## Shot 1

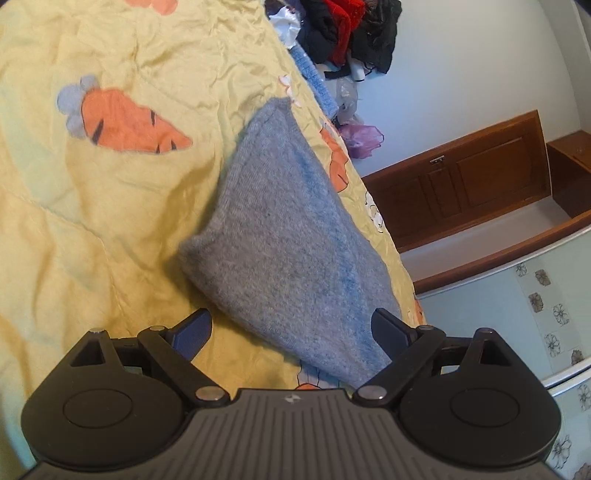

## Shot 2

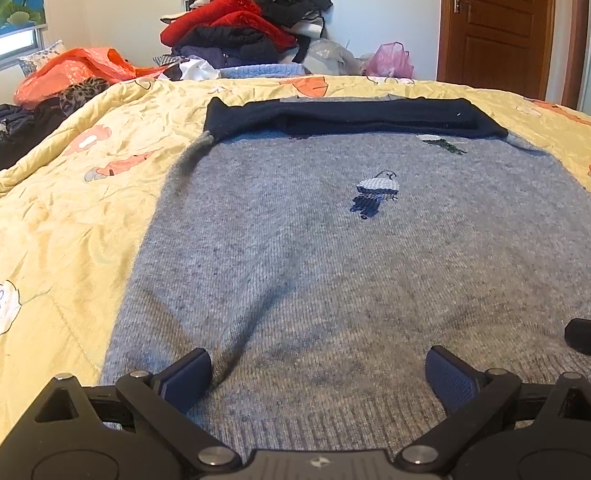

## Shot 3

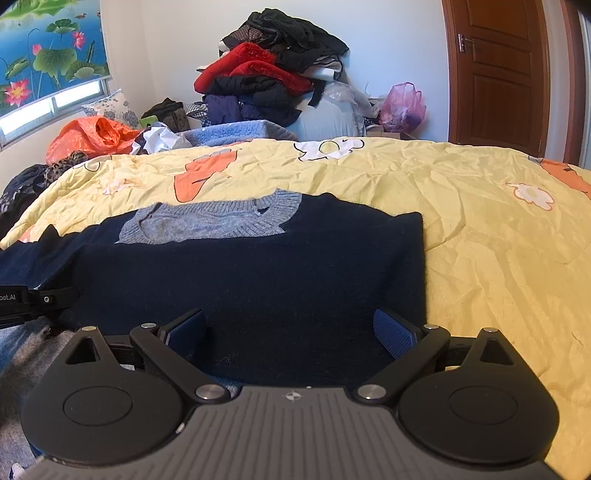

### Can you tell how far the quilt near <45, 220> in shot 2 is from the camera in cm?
27.1 cm

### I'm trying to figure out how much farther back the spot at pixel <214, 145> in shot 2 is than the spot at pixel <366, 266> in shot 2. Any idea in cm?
17.5 cm

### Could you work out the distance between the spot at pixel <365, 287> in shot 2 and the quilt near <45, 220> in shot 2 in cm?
29.8 cm

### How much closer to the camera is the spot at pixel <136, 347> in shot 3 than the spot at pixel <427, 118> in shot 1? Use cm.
183.0 cm

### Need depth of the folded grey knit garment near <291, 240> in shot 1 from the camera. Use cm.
21.7 cm

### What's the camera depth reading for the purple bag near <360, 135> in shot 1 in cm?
185.4 cm

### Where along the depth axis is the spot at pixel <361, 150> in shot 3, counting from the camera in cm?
36.3 cm

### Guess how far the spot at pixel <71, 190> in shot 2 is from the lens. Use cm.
32.0 cm

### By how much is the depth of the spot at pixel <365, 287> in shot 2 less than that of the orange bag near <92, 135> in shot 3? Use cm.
46.5 cm

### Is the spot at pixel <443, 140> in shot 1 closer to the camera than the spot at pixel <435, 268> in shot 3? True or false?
False

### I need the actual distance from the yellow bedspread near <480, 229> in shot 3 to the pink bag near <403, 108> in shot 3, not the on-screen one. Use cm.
163.6 cm

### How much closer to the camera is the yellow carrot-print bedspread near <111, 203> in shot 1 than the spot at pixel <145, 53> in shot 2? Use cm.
213.0 cm

